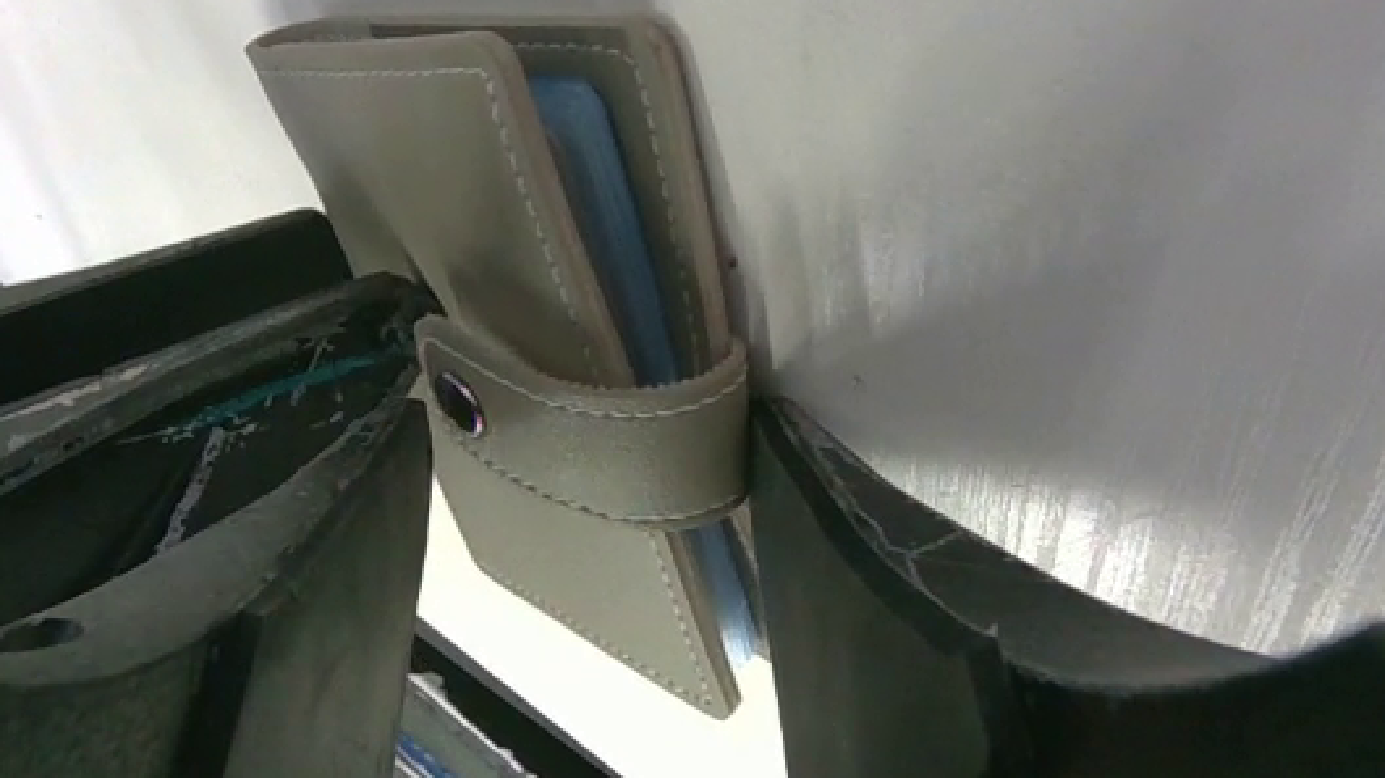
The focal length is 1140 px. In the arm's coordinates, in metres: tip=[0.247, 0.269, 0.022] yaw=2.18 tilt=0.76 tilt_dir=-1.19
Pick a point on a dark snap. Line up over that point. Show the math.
Dark snap: at (459, 404)
Spot straight below the gripper: (584, 417)
Gap right in the image ≈ -0.015 m
Gap up in the image ≈ -0.002 m
Image right, in the arm's axes = (cos(yaw), sin(yaw)) = (cos(2.18), sin(2.18)) = (-0.572, 0.820)
Image up, in the arm's axes = (-sin(yaw), cos(yaw)) = (-0.820, -0.572)
Move = gap right × image right + gap up × image up = -0.015 × (-0.572, 0.820) + (-0.002) × (-0.820, -0.572) = (0.010, -0.011) m
Goal = tip + move = (0.247, 0.269) + (0.010, -0.011) = (0.257, 0.258) m
Length of the move = √(0.010² + (-0.011)²) = 0.015 m
Lined up before moving (within 0.02 m)? 0.015 < 0.02, so yes
